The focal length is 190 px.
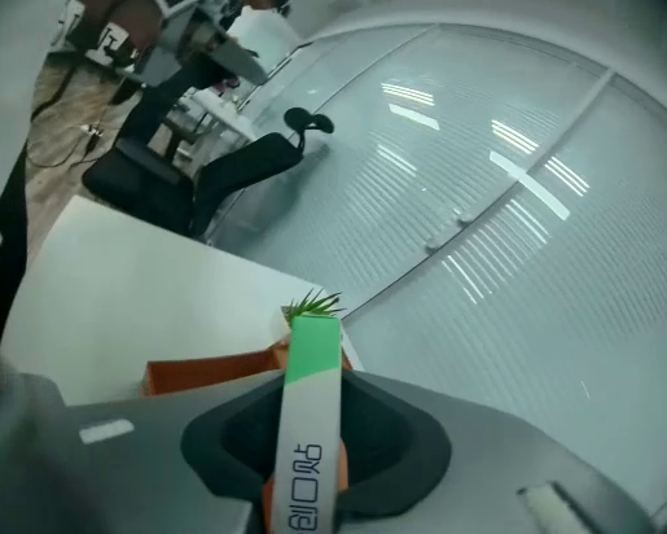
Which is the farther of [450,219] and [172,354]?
[450,219]

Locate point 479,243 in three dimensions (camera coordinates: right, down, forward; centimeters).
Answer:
(35.7, -6.0, 42.1)

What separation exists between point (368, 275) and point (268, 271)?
0.280 m

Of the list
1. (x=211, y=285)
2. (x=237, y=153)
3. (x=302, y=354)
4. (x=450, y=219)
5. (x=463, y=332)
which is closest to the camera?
(x=302, y=354)

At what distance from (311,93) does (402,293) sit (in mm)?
1446

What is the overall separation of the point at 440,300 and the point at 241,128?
1.486 metres

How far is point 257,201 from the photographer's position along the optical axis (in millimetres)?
1030

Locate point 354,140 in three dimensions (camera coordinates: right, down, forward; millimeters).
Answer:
(93, -529, 744)

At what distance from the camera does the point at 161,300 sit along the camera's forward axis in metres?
0.198

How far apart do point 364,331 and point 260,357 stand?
0.367 meters

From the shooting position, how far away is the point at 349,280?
1.930ft

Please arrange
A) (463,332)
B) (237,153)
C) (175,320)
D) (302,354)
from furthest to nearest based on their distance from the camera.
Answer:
(237,153) → (463,332) → (175,320) → (302,354)

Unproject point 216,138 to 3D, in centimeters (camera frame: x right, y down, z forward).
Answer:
(-80.1, -91.9, 110.1)

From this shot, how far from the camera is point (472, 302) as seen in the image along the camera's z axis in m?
0.400

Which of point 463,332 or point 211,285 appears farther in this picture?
point 463,332

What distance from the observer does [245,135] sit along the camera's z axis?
105.6 centimetres

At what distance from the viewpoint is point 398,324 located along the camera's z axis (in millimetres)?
477

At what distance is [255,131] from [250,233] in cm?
110.0

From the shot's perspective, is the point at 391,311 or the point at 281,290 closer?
the point at 281,290

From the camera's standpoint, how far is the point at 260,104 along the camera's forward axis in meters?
1.613

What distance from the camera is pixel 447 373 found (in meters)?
0.382

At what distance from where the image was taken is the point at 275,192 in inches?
37.43

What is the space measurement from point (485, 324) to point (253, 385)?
48.4cm
